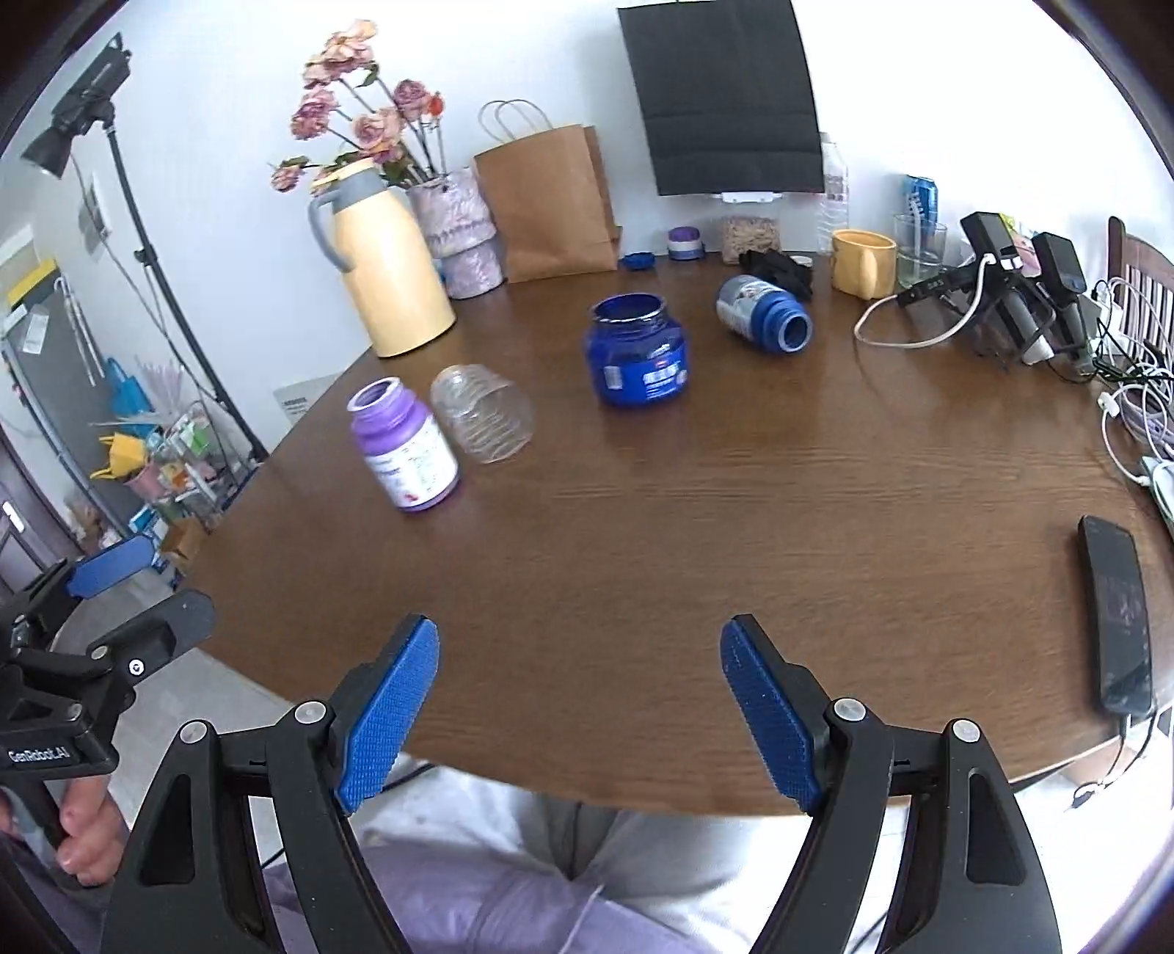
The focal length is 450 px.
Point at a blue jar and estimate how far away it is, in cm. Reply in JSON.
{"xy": [633, 346], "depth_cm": 34.3}
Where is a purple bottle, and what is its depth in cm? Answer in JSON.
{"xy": [401, 442], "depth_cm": 30.7}
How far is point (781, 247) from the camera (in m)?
0.62
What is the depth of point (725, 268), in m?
0.61
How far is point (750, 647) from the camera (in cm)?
9.4
